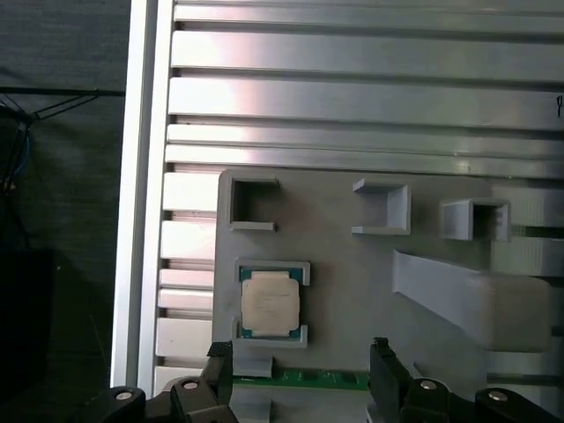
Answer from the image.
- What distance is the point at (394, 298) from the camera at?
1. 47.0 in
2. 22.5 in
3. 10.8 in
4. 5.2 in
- 3
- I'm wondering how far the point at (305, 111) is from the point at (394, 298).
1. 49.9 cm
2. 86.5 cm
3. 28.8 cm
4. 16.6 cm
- 4
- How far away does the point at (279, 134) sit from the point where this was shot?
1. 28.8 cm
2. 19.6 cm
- 1
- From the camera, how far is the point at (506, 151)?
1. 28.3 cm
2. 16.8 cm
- 1
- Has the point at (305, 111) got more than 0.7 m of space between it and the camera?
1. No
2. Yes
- 1
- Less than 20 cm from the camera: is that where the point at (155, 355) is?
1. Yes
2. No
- 2
